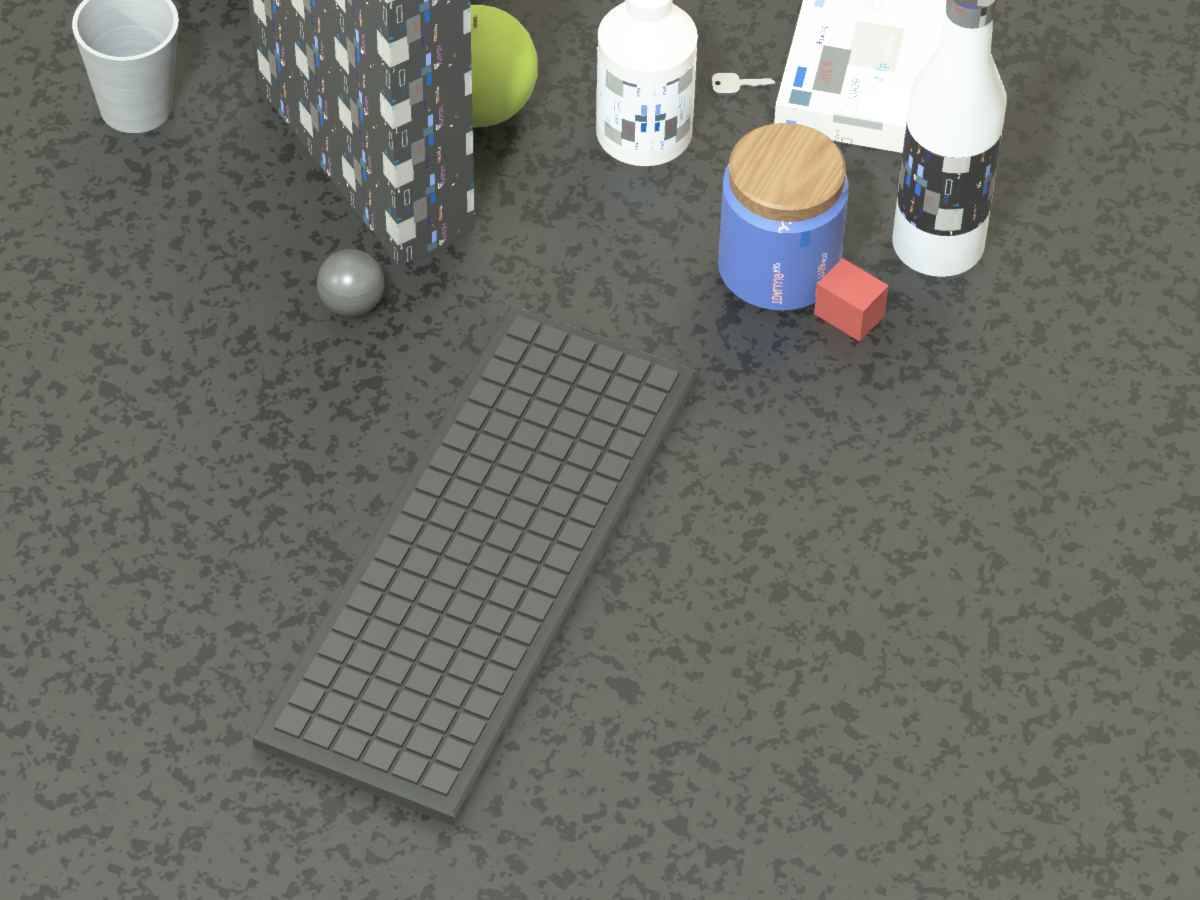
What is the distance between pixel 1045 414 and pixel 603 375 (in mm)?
278

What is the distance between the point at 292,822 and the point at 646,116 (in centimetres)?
54.8

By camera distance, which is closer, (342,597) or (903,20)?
(342,597)

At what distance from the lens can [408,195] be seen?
2314 millimetres

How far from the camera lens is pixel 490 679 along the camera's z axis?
2.15 meters

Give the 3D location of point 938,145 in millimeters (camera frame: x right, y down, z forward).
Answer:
(209, -188, 2267)

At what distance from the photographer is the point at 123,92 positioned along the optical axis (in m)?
2.39

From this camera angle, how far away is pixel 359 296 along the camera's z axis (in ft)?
7.57

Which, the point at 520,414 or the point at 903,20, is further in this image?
the point at 903,20

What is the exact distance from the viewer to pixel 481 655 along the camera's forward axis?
7.088ft

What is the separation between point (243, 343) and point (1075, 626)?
0.55 m

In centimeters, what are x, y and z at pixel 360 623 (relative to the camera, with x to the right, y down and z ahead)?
(-14.2, 10.3, 217.3)

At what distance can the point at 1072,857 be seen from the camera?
82.79 inches

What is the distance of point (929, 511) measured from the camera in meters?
2.25

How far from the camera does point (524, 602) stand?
7.164 ft

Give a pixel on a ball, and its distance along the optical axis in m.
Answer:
(350, 282), 2.304 m

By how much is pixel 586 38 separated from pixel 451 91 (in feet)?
0.80

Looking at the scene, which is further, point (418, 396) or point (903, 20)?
point (903, 20)
